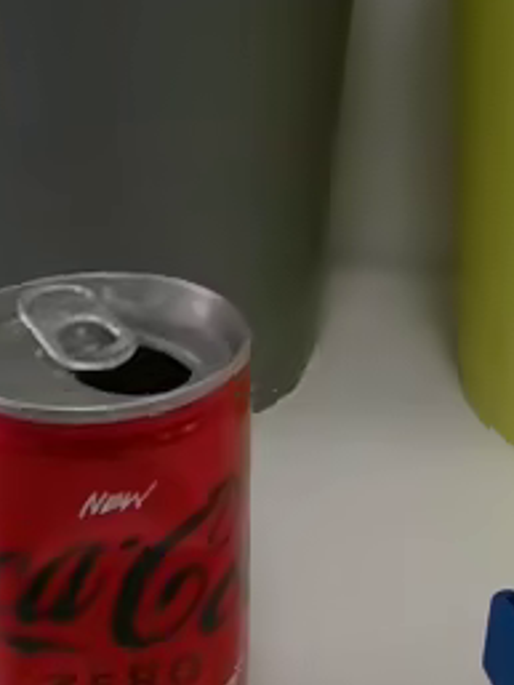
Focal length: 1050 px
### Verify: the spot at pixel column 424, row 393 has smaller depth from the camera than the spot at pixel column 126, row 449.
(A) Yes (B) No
B

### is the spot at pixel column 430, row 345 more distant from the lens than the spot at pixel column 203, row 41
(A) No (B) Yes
B

